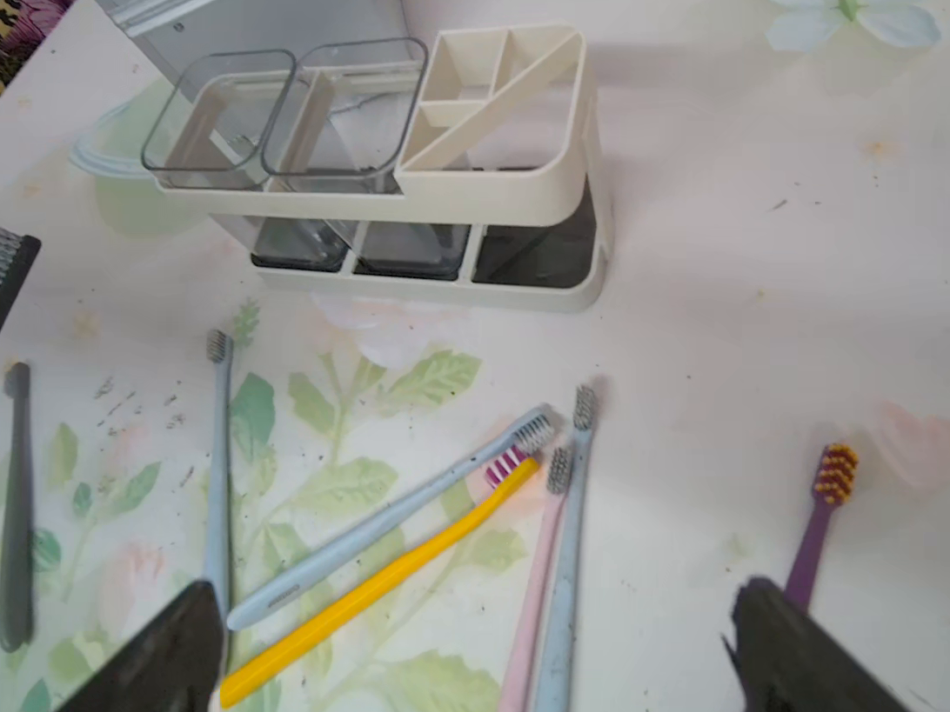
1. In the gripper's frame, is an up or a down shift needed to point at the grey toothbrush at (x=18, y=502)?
Down.
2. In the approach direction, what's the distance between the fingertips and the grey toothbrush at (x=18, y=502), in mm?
203 millimetres.
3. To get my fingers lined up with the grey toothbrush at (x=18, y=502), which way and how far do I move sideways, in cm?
29.1 centimetres to the left.
